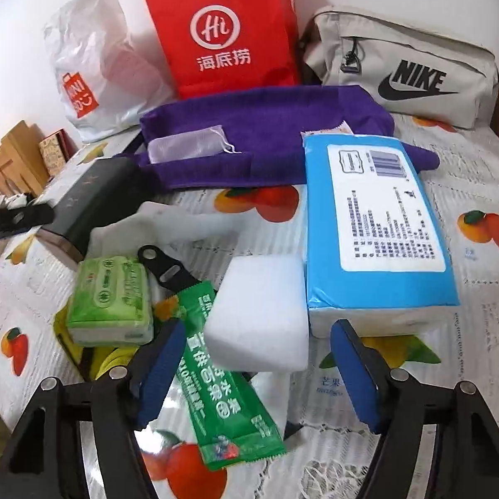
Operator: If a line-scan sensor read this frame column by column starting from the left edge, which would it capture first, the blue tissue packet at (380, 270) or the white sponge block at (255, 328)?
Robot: the white sponge block
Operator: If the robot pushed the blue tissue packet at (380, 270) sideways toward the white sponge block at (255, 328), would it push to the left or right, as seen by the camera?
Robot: left
